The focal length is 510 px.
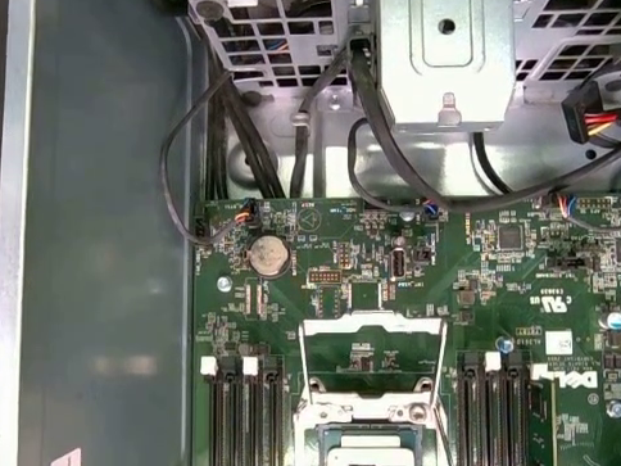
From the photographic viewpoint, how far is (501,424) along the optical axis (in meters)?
0.238

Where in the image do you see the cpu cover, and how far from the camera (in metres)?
(371, 320), 0.254 metres

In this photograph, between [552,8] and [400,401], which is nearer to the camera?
[552,8]

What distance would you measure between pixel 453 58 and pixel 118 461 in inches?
7.51

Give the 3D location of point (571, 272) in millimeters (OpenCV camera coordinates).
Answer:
(131, 20, 248)

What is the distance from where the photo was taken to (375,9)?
202mm

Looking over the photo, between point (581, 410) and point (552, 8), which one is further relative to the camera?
point (581, 410)

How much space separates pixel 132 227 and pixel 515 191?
0.180 m

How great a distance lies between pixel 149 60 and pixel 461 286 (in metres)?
0.179

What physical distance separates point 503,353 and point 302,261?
109mm

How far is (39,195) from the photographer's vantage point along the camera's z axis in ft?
0.420

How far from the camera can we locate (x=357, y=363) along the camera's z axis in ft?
0.827

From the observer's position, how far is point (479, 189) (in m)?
0.272

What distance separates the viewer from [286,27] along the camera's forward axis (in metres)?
0.224

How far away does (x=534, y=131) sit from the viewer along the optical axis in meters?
0.274

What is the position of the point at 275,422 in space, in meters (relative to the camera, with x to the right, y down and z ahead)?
(-0.018, 0.095, 0.250)

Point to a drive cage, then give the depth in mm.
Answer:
(447, 43), 186 mm

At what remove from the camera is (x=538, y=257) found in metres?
0.251

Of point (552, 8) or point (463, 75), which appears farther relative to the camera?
point (552, 8)
